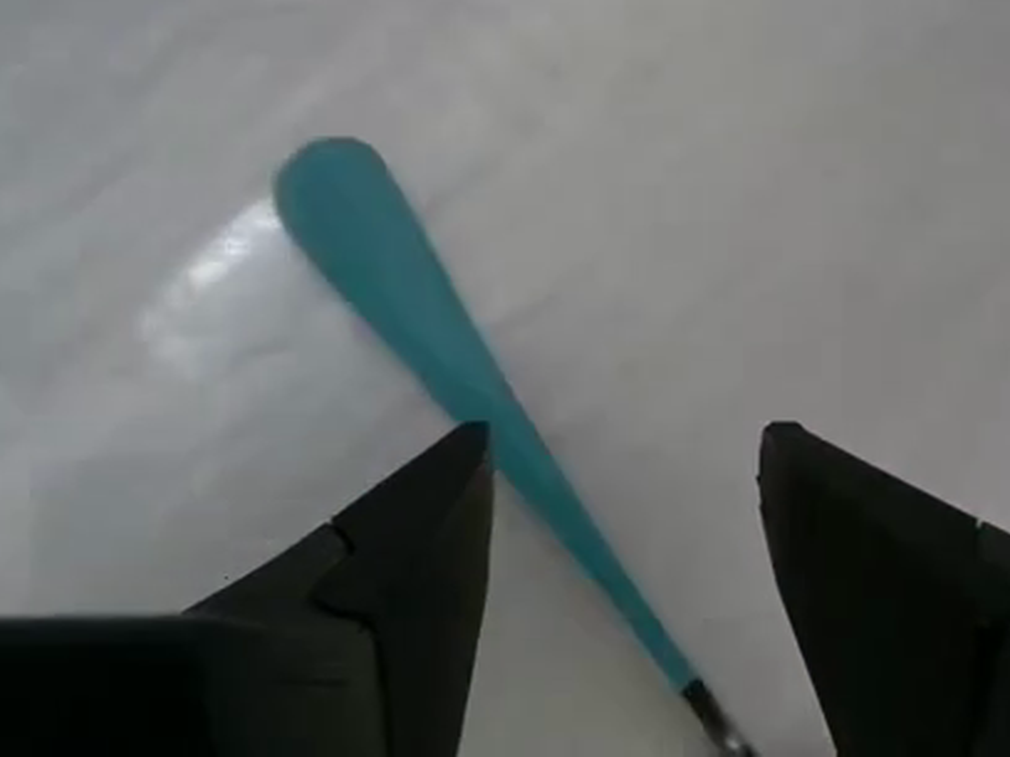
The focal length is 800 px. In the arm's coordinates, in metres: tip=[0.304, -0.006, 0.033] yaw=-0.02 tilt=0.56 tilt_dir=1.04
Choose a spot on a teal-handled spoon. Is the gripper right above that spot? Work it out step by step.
Teal-handled spoon: pixel (459, 372)
Going straight down, the gripper lands at: (553, 453)
Gap right in the image ≈ -0.017 m
Gap up in the image ≈ 0.014 m
Image right, in the arm's axes = (cos(yaw), sin(yaw)) = (cos(-0.02), sin(-0.02)) = (1.000, -0.020)
Image up, in the arm's axes = (-sin(yaw), cos(yaw)) = (0.020, 1.000)
Move = gap right · image right + gap up · image up = -0.017 · (1.000, -0.020) + 0.014 · (0.020, 1.000) = (-0.017, 0.014) m
Target = tip + move = (0.304, -0.006) + (-0.017, 0.014) = (0.287, 0.008) m
Distance to move = √((-0.017)² + 0.014²) = 0.022 m
Lined up (within 0.02 m)? 0.022 ≥ 0.02, so no
